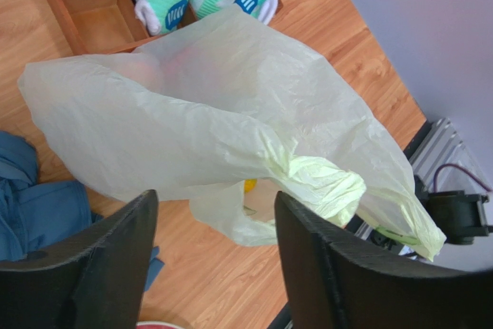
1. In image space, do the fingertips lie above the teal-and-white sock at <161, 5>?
no
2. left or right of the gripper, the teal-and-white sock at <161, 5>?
left
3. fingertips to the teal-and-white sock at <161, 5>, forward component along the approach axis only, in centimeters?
32.7 centimeters
